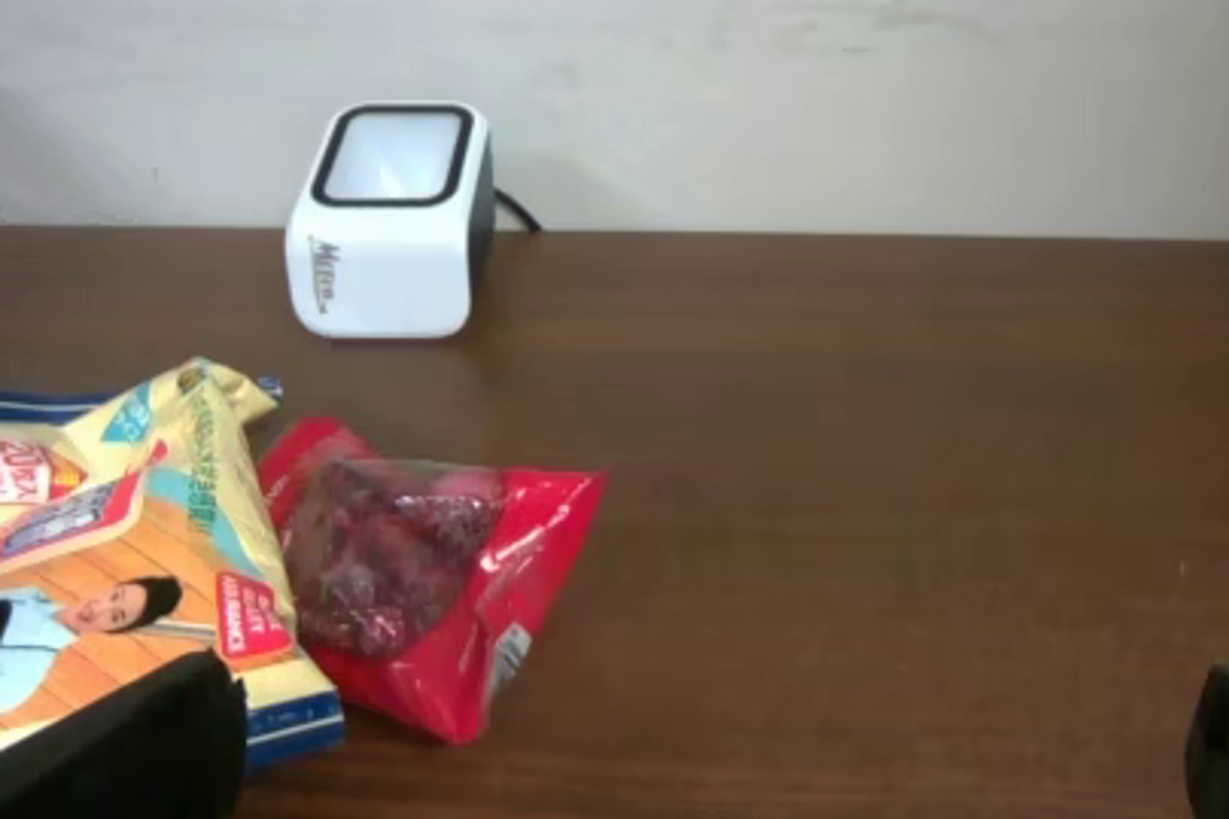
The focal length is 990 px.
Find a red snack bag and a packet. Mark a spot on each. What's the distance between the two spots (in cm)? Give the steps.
Red snack bag: at (427, 546), depth ≈ 30.1 cm
Packet: at (95, 583), depth ≈ 25.6 cm
Offset in the image plane ≈ 7.5 cm
Depth offset = 30.1 - 25.6 = 4.5 cm
Distance = √(offset in the image plane² + depth offset²) = √(7.5² + 4.5²) = 8.7 cm
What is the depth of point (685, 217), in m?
0.623
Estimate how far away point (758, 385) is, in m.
0.470
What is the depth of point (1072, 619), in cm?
33.6
